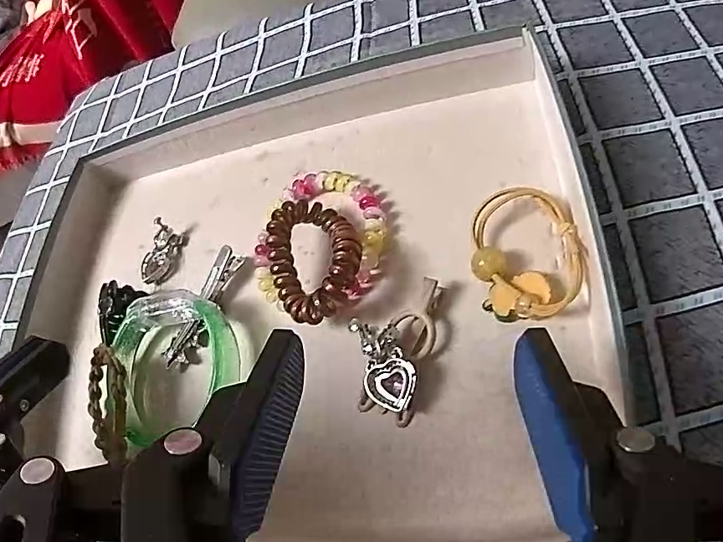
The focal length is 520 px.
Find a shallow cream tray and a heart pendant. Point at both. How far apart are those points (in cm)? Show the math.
Shallow cream tray: pixel (454, 123), depth ≈ 24.7 cm
Heart pendant: pixel (389, 383), depth ≈ 17.8 cm
Difference in the image plane ≈ 10.9 cm
Depth difference = 24.7 - 17.8 = 6.9 cm
Distance = sqrt(difference in the image plane^2 + depth difference^2) = sqrt(10.9^2 + 6.9^2) = 12.9 cm
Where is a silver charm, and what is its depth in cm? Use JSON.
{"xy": [161, 259], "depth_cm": 24.7}
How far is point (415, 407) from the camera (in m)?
0.175
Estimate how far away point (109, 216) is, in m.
0.297
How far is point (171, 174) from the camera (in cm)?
29.6
